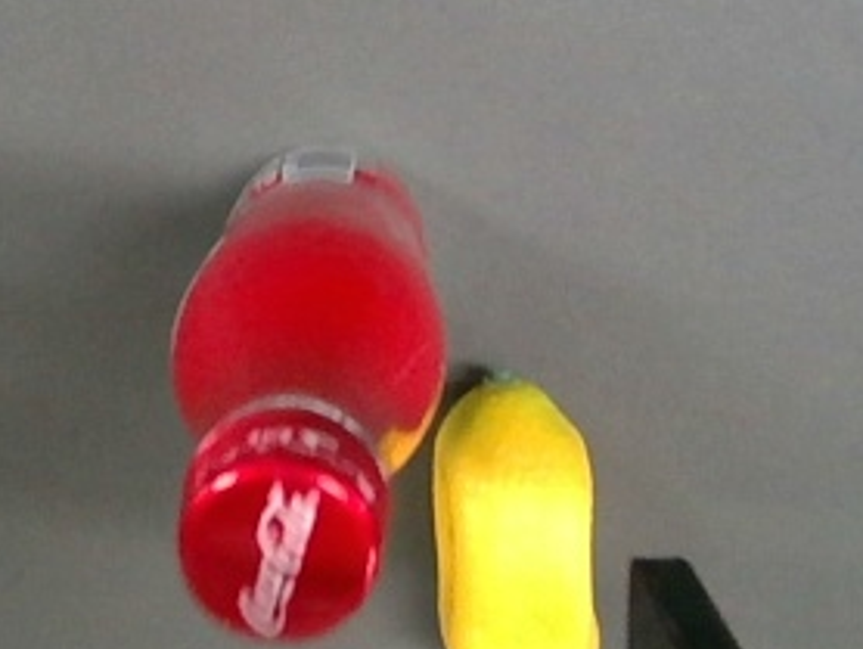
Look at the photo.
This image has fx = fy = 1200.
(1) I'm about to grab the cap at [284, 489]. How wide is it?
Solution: 0.025 m.
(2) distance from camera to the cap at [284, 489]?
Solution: 0.144 m.
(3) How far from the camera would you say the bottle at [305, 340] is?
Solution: 0.180 m.
